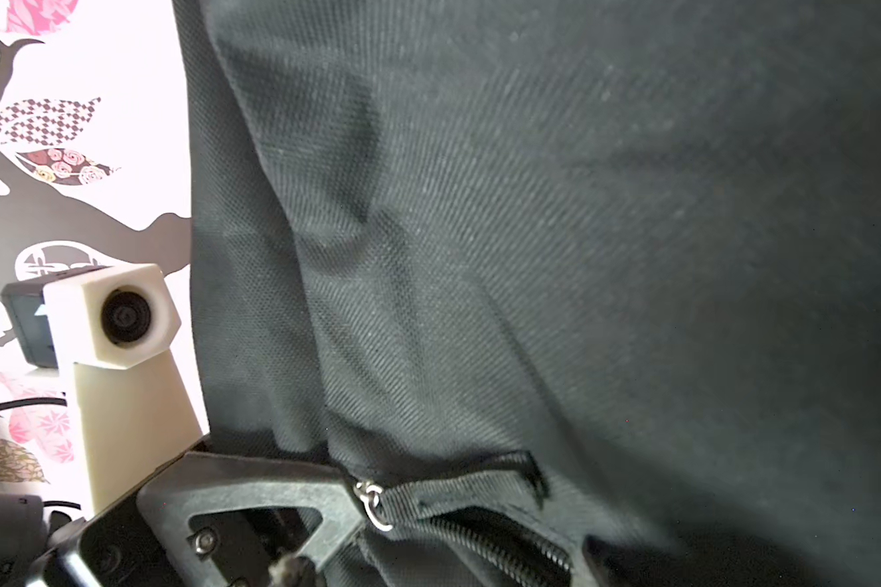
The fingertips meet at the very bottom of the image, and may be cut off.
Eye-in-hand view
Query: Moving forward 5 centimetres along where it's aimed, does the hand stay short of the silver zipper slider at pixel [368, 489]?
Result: No.
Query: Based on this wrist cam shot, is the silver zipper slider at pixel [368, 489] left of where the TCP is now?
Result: Yes.
